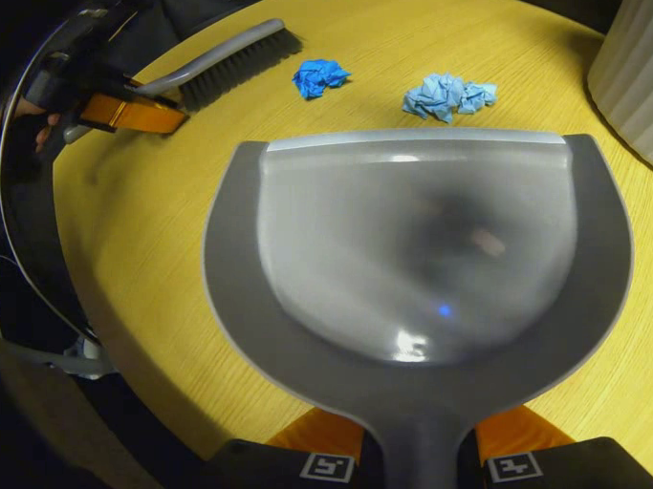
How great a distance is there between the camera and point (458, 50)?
227 mm

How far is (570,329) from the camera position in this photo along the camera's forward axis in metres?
0.099

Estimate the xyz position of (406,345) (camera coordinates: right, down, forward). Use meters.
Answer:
(0.038, 0.057, 0.141)

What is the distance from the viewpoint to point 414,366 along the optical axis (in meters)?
0.134

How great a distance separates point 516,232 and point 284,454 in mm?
155

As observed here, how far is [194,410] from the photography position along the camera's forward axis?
183mm

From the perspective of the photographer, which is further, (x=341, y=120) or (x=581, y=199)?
(x=341, y=120)

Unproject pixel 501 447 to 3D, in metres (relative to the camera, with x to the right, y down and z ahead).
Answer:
(0.048, 0.074, 0.064)

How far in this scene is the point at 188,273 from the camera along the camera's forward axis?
0.217 meters

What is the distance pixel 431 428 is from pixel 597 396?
5.14 inches

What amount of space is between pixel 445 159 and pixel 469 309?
9.5 centimetres

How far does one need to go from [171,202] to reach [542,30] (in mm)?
470

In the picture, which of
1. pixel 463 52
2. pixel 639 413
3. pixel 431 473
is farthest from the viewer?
pixel 463 52

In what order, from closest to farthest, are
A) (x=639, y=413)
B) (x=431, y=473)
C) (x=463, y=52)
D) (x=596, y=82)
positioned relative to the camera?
(x=431, y=473) → (x=639, y=413) → (x=596, y=82) → (x=463, y=52)

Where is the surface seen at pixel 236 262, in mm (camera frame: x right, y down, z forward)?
(-48, 10, 157)

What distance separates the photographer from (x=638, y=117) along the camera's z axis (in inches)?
4.55

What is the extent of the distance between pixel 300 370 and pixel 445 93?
0.723 ft

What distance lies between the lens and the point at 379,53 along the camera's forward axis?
0.249m

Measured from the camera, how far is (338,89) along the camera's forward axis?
24.0cm

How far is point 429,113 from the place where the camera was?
204 millimetres

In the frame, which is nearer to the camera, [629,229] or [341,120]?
[629,229]

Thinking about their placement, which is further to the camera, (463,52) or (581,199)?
(463,52)

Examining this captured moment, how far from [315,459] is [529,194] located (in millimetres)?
170
